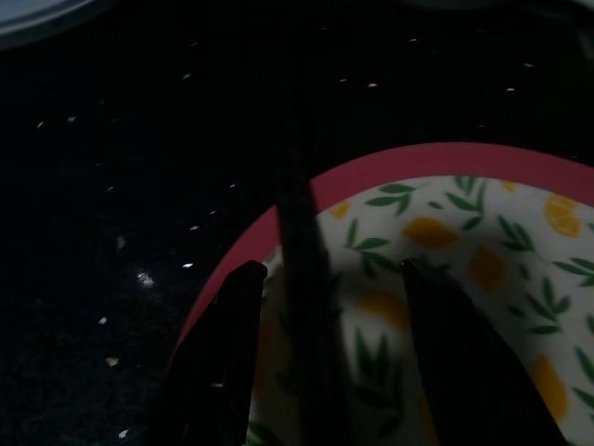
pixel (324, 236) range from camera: 15 centimeters
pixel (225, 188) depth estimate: 17 centimeters
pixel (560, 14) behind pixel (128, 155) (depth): 7 centimeters
